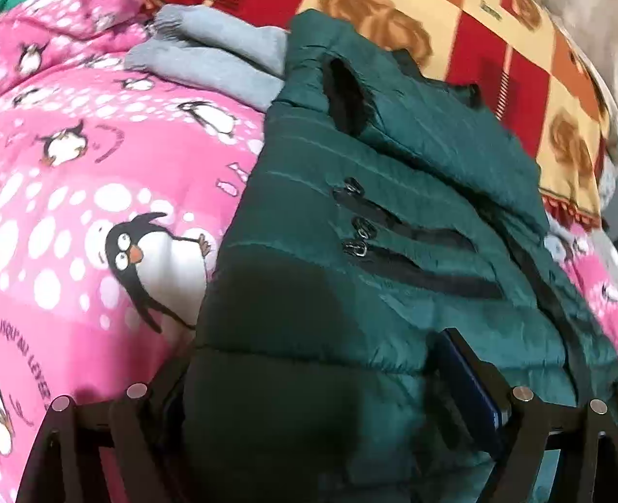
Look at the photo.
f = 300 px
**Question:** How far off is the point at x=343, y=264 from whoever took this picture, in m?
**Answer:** Approximately 0.125 m

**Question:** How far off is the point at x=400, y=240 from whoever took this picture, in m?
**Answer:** Approximately 0.158 m

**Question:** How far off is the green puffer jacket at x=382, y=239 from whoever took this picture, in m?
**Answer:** Approximately 0.152 m

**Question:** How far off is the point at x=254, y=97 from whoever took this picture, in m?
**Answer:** Approximately 0.268 m

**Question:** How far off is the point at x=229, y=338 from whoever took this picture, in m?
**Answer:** Approximately 0.083 m

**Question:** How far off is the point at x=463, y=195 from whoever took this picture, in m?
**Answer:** Approximately 0.252 m

